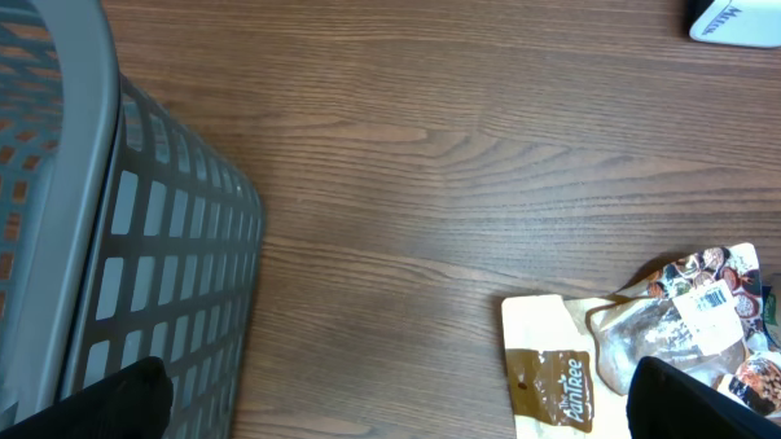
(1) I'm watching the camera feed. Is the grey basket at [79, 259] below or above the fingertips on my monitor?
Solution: above
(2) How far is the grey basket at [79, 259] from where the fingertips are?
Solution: 0.109 m
